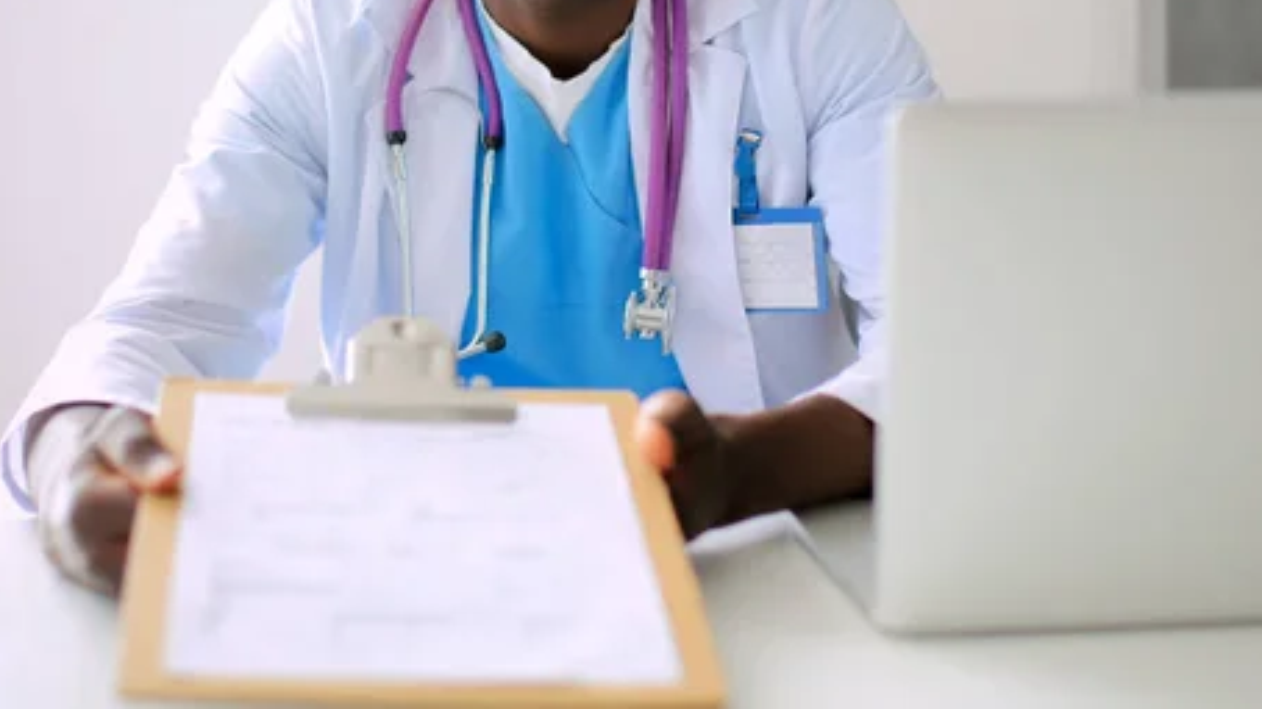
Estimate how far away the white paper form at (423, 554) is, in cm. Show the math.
Edges: (169, 593), (664, 603)
Real size ≈ 21.1 cm
Size in pixels = √((664 − 169)² + (603 − 593)²) = 495 px
Focal length ≈ 1820 px
Distance from the camera = focal length × real size ÷ size in pixels = 1820 × 21.1 ÷ 495 = 77.6 cm
